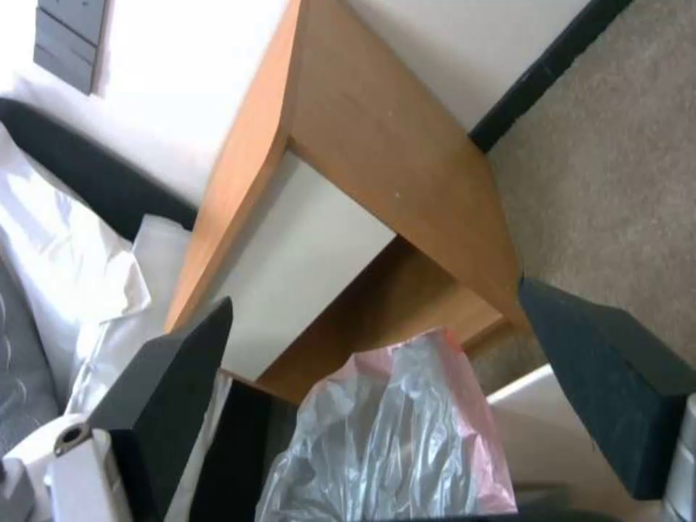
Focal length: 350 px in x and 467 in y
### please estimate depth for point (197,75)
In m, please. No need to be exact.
0.63m.

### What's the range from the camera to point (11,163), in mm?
637mm.

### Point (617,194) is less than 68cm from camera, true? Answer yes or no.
Yes.

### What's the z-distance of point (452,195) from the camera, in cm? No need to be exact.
53cm.

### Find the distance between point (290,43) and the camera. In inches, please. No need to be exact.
16in.

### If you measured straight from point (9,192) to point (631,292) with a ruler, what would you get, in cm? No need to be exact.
100cm.

